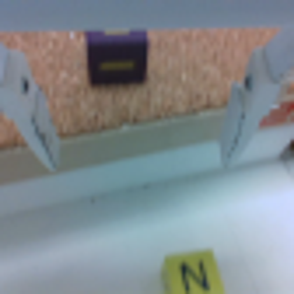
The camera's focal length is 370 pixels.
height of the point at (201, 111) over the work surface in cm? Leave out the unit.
10.6

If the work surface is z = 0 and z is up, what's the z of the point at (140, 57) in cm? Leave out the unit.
13.1

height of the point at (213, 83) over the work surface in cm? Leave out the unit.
10.7

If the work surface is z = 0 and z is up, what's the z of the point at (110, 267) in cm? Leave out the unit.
0.0

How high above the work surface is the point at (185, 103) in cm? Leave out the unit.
10.7

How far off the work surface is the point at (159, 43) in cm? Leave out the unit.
10.8

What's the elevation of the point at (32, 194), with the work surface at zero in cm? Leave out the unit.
2.6

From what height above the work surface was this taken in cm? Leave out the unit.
28.2

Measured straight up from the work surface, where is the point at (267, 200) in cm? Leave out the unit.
0.0

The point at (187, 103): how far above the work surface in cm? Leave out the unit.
10.7

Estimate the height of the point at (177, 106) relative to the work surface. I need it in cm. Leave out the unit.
10.7

